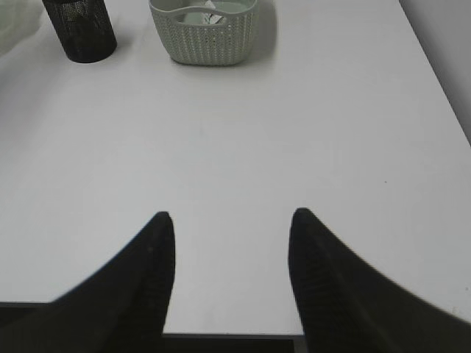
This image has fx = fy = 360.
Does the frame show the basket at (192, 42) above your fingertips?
Yes.
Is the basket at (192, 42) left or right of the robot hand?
My answer: left.
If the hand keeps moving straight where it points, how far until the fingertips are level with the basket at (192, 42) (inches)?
16.3 inches ahead.
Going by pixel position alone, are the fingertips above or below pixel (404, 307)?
The fingertips appear above pixel (404, 307) in the camera image.
